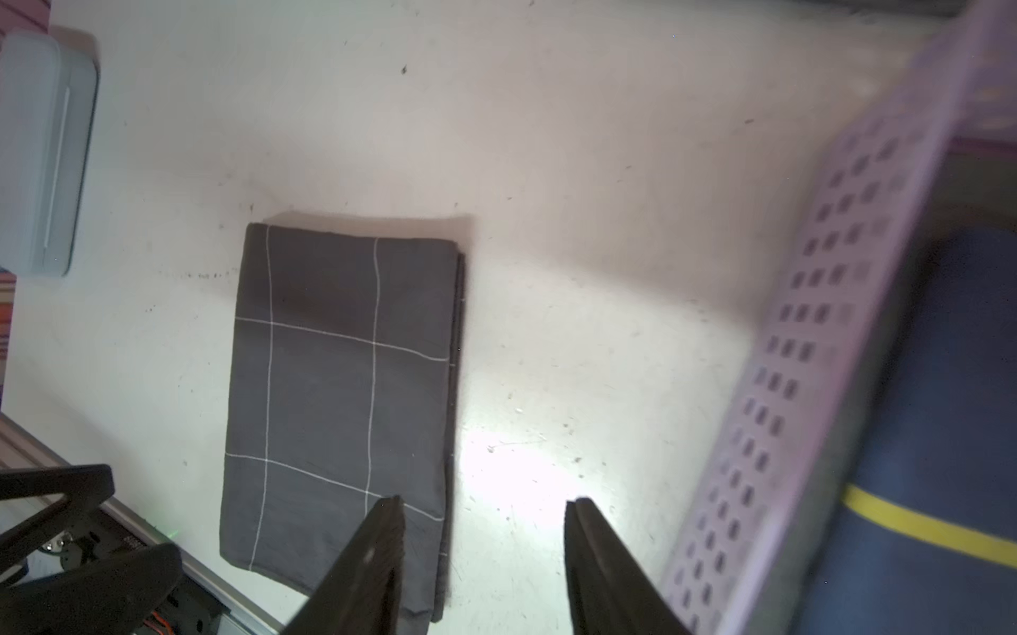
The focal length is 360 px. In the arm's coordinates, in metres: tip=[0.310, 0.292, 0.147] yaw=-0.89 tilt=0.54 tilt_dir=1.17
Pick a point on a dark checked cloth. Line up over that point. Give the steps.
Dark checked cloth: pixel (347, 307)
Going straight down, the gripper lands at: (554, 407)
Offset right in the image ≈ -0.140 m
Offset up in the image ≈ 0.058 m
Image right, in the arm's axes = (cos(yaw), sin(yaw)) = (cos(-0.89), sin(-0.89)) = (0.629, -0.777)
Image up, in the arm's axes = (-sin(yaw), cos(yaw)) = (0.777, 0.629)
Move = offset right × image right + offset up × image up = -0.140 × (0.629, -0.777) + 0.058 × (0.777, 0.629) = (-0.043, 0.145) m
Target = tip + move = (0.310, 0.292) + (-0.043, 0.145) = (0.267, 0.437) m
Length of the move = √((-0.043)² + 0.145²) = 0.151 m
Lined up before the move (within 0.02 m)? 0.151 ≥ 0.02, so no
